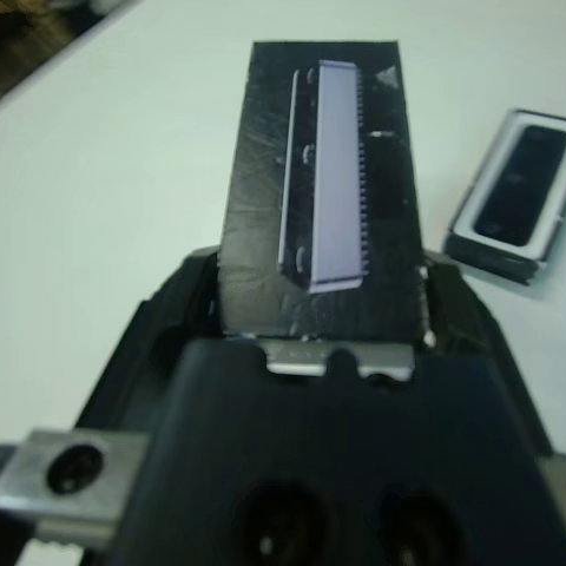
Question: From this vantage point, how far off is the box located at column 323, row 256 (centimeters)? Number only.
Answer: 9.4

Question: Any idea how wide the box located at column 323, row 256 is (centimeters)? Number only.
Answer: 5.5

